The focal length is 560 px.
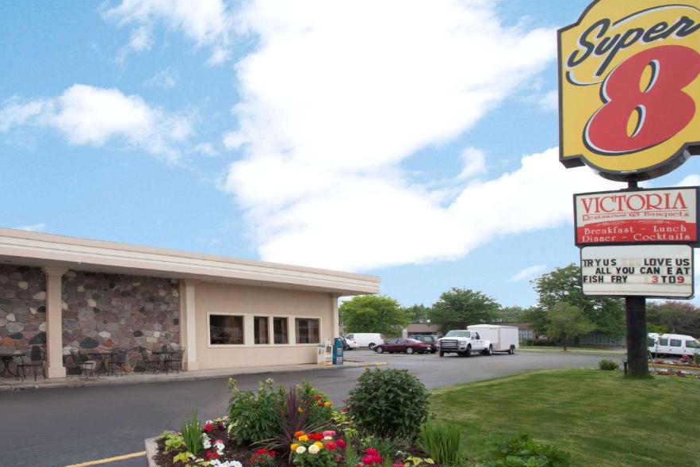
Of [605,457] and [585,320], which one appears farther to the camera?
[585,320]

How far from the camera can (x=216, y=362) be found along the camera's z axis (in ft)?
72.2

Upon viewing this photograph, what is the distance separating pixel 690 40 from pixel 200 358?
1920 cm

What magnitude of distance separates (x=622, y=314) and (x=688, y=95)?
59.9m

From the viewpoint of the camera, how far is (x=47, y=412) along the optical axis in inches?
418

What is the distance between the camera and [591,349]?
59.5 meters

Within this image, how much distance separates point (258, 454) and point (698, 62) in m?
16.2

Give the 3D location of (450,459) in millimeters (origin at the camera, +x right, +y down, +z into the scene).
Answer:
(1116, 2511, 6200)

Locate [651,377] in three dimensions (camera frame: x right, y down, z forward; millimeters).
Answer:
(8874, 4237, 16563)

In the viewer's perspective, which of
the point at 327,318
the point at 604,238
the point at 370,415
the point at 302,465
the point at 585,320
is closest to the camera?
the point at 302,465

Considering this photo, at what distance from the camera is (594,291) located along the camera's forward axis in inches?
653

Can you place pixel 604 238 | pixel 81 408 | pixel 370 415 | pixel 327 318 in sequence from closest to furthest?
pixel 370 415 < pixel 81 408 < pixel 604 238 < pixel 327 318

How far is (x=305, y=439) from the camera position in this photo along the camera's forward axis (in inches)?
224

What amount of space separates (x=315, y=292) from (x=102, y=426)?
17.7 m

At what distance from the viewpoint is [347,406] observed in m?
8.52

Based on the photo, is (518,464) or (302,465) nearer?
(518,464)

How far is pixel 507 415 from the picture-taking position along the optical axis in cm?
1000

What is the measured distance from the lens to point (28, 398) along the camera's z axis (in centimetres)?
1270

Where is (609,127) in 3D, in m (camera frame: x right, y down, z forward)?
(7.68, -3.14, 16.73)

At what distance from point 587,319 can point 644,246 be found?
48.7 meters

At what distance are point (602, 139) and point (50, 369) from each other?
18.0m

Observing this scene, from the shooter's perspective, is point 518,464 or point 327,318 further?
point 327,318

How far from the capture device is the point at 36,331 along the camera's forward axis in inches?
668
